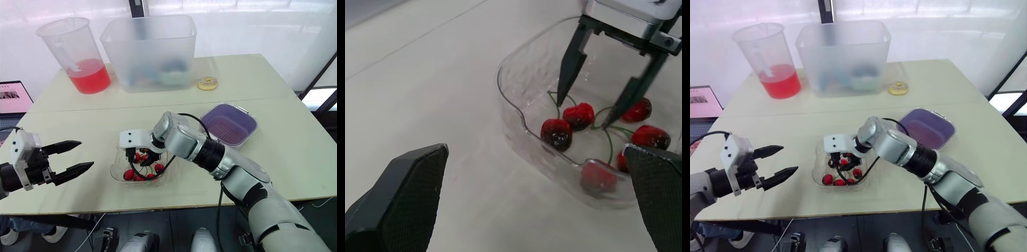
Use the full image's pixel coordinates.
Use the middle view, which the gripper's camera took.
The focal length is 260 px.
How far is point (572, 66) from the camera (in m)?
0.229
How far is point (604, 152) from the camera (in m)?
0.239
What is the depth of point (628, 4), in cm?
12.8
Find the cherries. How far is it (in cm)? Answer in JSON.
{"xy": [578, 114], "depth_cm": 25.0}
